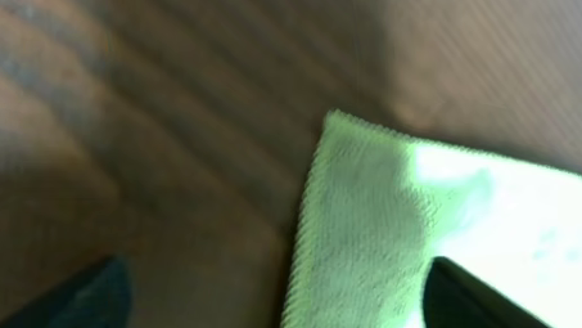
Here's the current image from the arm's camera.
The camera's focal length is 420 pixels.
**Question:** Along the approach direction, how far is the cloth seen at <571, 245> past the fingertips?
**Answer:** roughly 84 mm

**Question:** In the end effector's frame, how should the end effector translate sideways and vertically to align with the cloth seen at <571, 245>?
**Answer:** right by 144 mm / down by 65 mm

